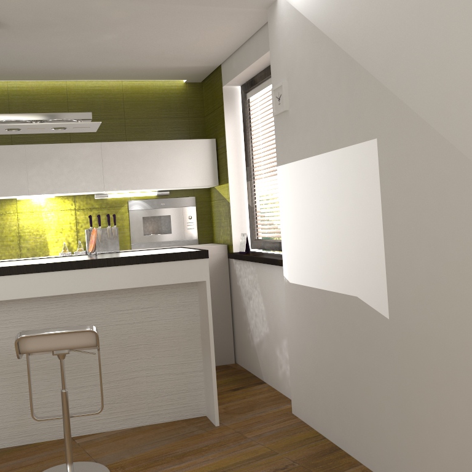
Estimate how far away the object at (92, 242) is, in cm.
378.6
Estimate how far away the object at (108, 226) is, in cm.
497.9
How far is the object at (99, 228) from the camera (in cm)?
495.8
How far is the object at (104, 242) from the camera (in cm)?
500.7
